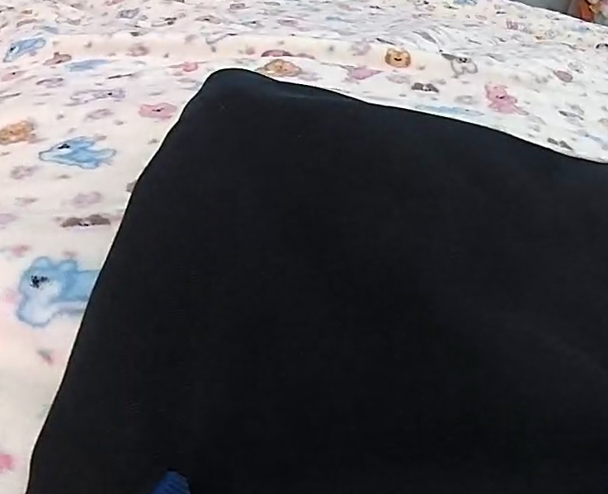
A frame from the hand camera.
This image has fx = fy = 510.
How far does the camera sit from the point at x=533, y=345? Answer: 11.7 cm
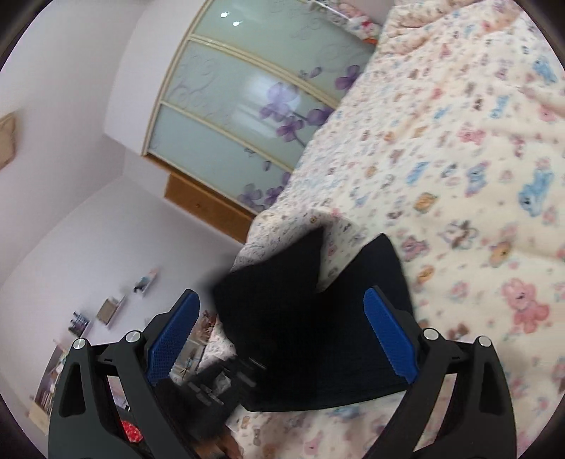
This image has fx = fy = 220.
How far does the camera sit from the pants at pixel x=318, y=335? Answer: 27.6 cm
